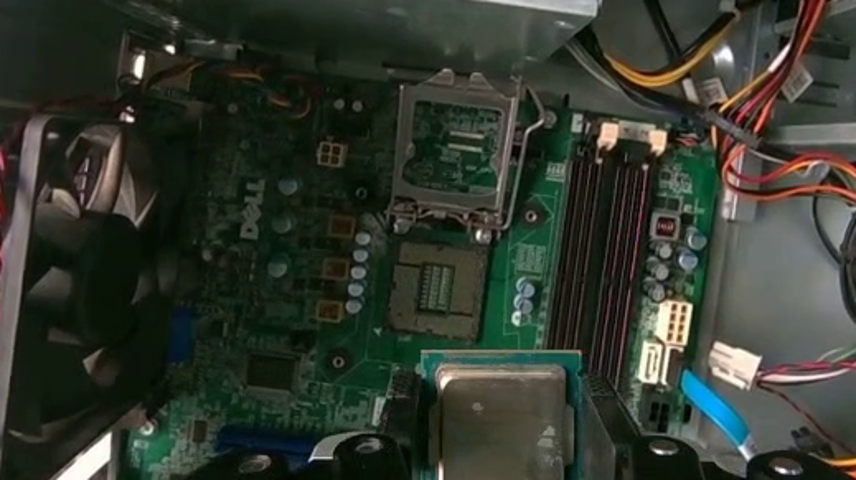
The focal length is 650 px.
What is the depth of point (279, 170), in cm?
28.3
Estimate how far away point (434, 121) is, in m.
0.285
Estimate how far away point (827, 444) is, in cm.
27.6
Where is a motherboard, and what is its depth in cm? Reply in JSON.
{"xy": [380, 225], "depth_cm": 28.4}
